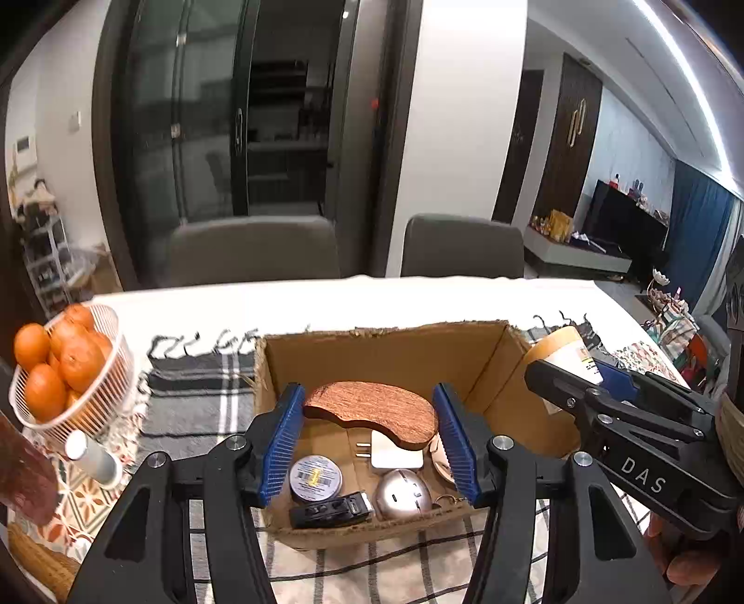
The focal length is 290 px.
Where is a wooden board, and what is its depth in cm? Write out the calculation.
Position in the image: (375, 411)
Endpoints: (367, 428), (381, 383)
Size in pixels = √((381 − 367)² + (428 − 383)²) = 47 px
Physical size ≈ 1.9 cm
Depth = focal length × physical size ÷ size in pixels = 290 × 1.9 ÷ 47 = 11.7 cm
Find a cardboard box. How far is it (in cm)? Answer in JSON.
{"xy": [386, 353], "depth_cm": 24.6}
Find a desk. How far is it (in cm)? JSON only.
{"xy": [326, 298], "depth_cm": 51.7}
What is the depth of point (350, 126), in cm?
123.3
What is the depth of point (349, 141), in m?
1.28
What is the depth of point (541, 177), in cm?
214.5
